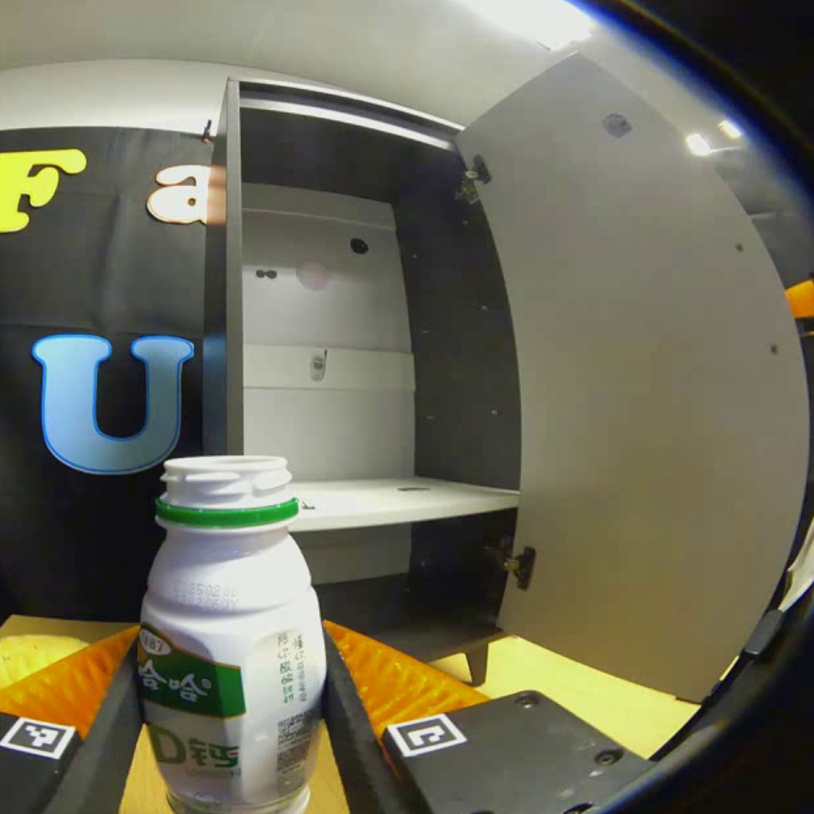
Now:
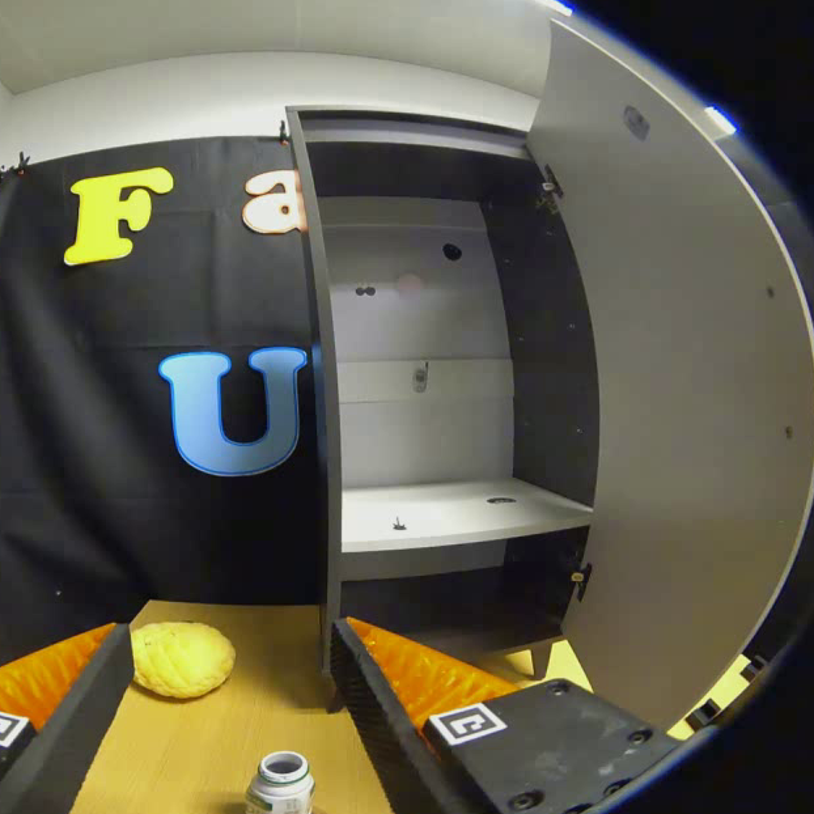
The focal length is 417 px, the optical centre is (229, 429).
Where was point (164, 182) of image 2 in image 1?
[76, 163]
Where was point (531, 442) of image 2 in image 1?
[434, 436]
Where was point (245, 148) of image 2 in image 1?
[165, 141]
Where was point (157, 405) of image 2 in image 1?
[27, 389]
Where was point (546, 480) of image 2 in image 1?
[452, 474]
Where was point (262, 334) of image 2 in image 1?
[147, 322]
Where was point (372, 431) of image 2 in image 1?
[268, 418]
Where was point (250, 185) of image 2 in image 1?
[162, 175]
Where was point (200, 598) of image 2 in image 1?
[71, 614]
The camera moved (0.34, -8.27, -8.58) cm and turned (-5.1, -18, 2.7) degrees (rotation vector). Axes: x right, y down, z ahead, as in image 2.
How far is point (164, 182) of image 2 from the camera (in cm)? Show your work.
Match in image 1: (76, 163)
Lens distortion: too large to triangulate
Depth by eye ~ 85.6 cm
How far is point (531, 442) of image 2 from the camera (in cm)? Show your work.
Match in image 1: (434, 436)
Lens distortion: too large to triangulate
Depth by eye ~ 55.5 cm
